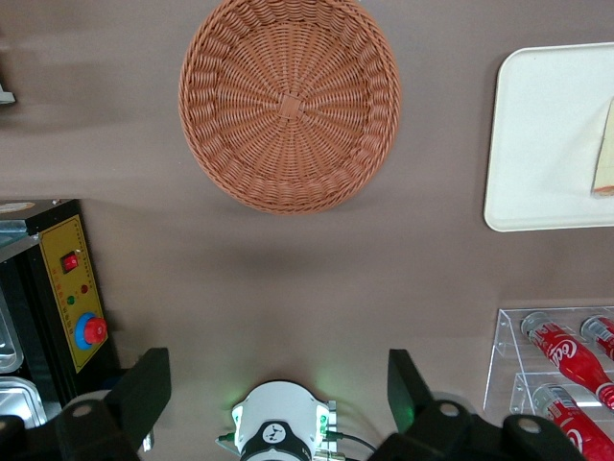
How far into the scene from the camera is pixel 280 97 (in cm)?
52.1

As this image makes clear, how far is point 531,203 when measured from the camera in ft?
1.915

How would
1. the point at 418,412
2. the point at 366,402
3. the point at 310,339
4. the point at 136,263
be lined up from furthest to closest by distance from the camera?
the point at 366,402 → the point at 310,339 → the point at 136,263 → the point at 418,412

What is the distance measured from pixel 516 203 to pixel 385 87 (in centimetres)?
28.6

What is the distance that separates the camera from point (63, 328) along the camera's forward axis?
0.541 m

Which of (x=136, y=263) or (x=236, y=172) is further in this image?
(x=136, y=263)

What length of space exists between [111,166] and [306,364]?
474 millimetres

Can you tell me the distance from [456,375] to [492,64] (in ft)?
1.752

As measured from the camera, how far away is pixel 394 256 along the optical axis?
2.027ft

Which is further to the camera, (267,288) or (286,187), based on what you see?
(267,288)

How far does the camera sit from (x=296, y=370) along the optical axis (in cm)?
69.7

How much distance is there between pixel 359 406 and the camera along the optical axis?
0.726 m

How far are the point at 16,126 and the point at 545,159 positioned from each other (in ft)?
2.608

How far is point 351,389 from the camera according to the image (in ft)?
2.334

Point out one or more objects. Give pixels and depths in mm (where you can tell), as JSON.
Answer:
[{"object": "sandwich", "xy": [604, 153]}, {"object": "yellow panel", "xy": [72, 298], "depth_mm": 559}, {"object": "cream tray", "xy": [537, 143], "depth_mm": 552}, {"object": "reddish-brown woven basket", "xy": [287, 101], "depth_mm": 523}]

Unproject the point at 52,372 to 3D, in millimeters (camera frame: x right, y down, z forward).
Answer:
(-371, 197, 533)

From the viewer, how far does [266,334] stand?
0.671 meters

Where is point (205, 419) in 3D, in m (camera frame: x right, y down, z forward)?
(-0.208, 0.367, 0.740)
